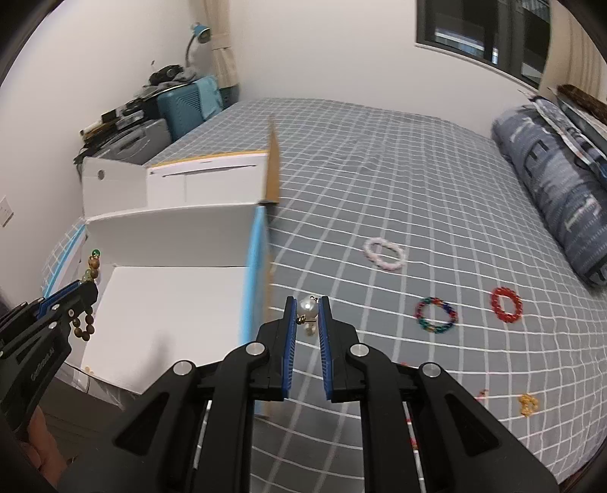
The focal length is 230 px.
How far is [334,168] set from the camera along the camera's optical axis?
0.62 m

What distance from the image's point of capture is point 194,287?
1.064 feet

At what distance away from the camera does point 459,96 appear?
77.2cm

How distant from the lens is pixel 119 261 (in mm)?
333

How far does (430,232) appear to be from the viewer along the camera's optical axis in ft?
1.40

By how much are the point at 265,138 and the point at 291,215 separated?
504mm

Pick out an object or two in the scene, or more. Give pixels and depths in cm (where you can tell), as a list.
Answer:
- rolled blue duvet [558, 182]
- pink bracelet [385, 254]
- red bead bracelet [505, 304]
- grey checked bedsheet [379, 171]: 61.6 cm
- multicolour bracelet [435, 315]
- pearl earring [308, 309]: 11.9 cm

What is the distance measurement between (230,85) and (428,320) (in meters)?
1.37

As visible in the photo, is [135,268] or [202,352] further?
[135,268]

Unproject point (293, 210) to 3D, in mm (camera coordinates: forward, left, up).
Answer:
(470, 33, 72)

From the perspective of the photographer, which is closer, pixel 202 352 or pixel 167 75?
pixel 202 352

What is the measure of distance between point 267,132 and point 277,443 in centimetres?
95.0

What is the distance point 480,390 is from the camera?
201 millimetres

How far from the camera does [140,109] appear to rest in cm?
72.5

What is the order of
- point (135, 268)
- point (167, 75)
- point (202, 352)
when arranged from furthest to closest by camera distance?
1. point (167, 75)
2. point (135, 268)
3. point (202, 352)

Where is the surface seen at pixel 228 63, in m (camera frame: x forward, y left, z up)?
(0.914, 0.441, 0.986)

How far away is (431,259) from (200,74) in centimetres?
135.7

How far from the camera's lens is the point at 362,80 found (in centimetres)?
90.6
